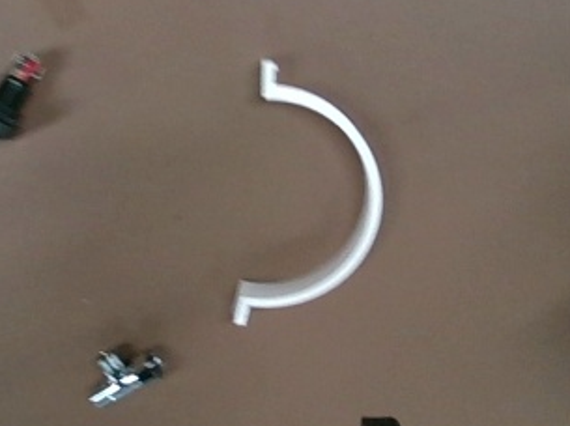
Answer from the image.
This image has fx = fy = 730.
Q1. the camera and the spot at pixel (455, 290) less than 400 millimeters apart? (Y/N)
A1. N.

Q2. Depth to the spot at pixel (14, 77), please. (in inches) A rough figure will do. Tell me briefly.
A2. The spot at pixel (14, 77) has a depth from the camera of 19 inches.

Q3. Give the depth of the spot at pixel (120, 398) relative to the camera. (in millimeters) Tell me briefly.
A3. The camera sees the spot at pixel (120, 398) at a depth of 574 millimeters.

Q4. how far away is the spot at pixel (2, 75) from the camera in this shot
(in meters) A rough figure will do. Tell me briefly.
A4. The camera is separated from the spot at pixel (2, 75) by 0.50 meters.

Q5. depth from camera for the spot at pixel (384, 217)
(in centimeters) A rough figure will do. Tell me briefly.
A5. The range from the camera to the spot at pixel (384, 217) is 54 centimeters.

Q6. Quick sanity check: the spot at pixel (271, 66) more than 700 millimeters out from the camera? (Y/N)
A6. N.

